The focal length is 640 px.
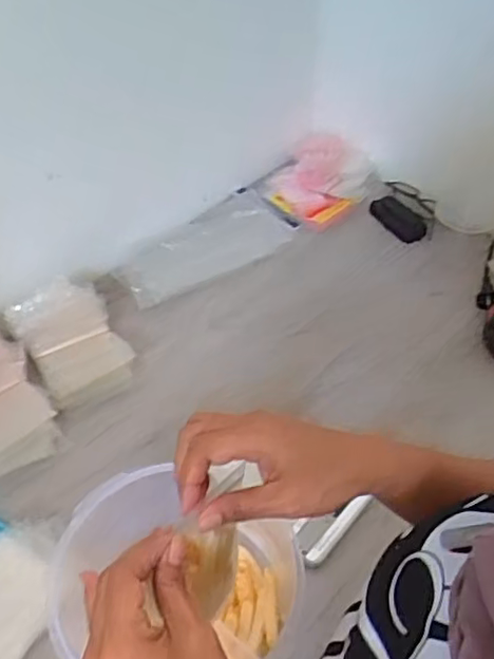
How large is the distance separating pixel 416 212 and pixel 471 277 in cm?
18.6

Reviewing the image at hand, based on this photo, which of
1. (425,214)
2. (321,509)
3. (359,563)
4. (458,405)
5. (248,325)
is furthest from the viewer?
(425,214)

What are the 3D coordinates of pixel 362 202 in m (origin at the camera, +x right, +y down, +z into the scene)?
(0.206, -0.226, 1.147)

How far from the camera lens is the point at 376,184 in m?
1.207

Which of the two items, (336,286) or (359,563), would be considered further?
(336,286)

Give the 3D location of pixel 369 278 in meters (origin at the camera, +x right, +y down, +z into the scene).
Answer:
(0.200, -0.083, 1.042)

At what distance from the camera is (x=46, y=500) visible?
2.507 ft

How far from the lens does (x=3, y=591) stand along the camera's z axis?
65.8cm

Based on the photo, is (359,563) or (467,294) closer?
(359,563)

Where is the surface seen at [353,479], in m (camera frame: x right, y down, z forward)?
(0.068, 0.097, 0.408)

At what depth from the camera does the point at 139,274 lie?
3.350 ft

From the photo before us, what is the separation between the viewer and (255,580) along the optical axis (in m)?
0.651

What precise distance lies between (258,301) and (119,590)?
0.688 meters

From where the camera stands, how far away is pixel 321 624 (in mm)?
671

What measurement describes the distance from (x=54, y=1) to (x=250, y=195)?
63.2cm

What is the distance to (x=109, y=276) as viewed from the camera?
1.029 meters

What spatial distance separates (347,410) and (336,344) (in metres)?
0.127

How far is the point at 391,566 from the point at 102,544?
43.8cm

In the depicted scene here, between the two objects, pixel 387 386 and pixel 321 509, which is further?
pixel 387 386

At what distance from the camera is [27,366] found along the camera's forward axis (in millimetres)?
871

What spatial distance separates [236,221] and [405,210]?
0.300m

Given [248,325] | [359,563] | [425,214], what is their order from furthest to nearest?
[425,214] > [248,325] > [359,563]

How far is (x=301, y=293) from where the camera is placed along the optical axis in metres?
1.010
